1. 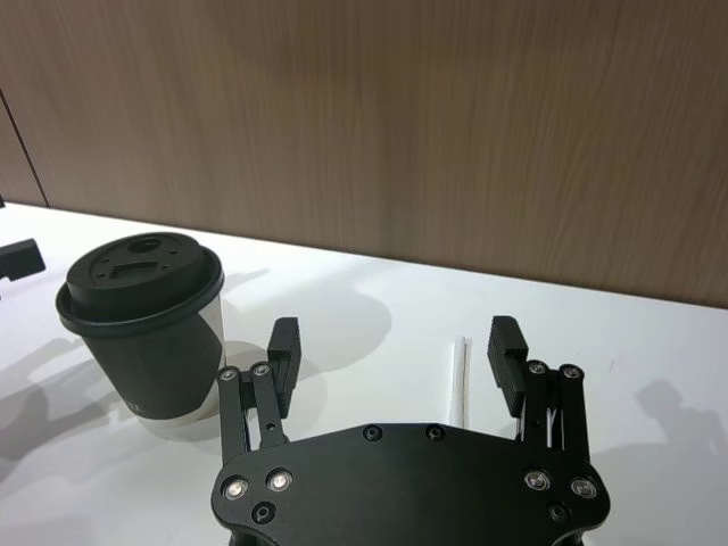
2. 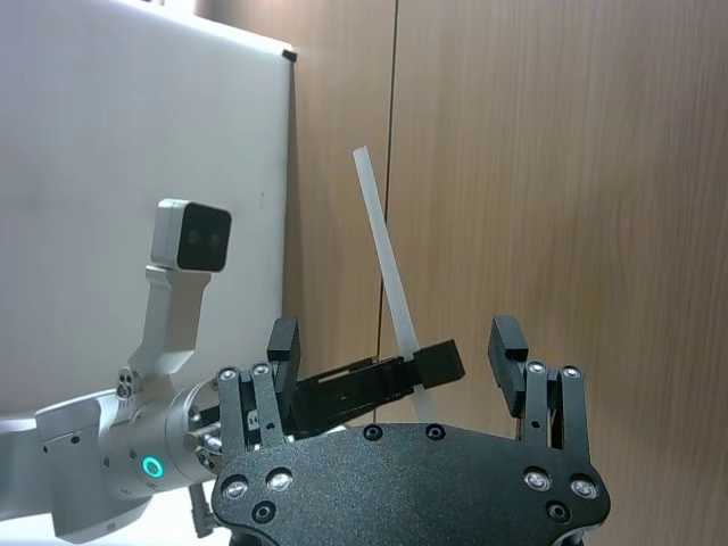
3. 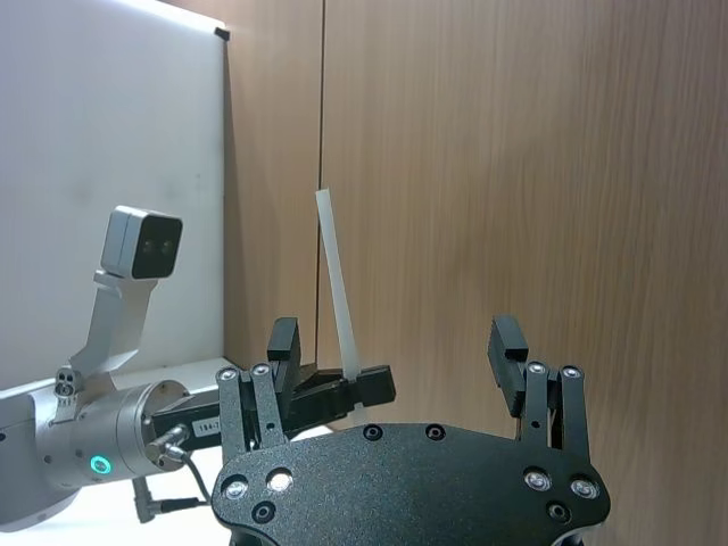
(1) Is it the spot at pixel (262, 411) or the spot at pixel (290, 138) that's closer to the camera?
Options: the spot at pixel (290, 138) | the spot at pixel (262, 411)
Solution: the spot at pixel (262, 411)
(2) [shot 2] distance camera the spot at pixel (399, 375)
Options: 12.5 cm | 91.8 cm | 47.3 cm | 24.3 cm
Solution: 24.3 cm
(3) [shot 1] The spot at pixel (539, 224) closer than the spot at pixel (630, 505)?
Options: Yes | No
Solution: No
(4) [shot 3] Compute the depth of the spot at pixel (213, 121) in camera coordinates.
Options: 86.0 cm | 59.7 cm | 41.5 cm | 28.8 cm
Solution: 86.0 cm
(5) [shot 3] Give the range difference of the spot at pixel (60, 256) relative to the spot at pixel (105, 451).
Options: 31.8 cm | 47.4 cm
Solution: 47.4 cm
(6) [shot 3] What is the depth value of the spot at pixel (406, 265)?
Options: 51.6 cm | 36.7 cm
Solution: 51.6 cm
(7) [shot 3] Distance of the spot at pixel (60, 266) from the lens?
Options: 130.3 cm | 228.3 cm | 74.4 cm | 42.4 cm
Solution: 74.4 cm
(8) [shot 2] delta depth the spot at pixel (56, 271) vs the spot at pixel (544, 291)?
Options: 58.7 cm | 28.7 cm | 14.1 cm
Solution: 28.7 cm
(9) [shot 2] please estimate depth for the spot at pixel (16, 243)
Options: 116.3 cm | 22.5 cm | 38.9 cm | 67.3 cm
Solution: 67.3 cm
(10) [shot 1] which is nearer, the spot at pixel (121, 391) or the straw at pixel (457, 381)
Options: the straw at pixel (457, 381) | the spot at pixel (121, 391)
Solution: the spot at pixel (121, 391)
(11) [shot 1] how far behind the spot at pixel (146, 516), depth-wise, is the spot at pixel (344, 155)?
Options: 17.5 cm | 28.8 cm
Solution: 17.5 cm
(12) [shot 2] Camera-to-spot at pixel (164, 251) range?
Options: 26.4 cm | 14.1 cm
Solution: 26.4 cm
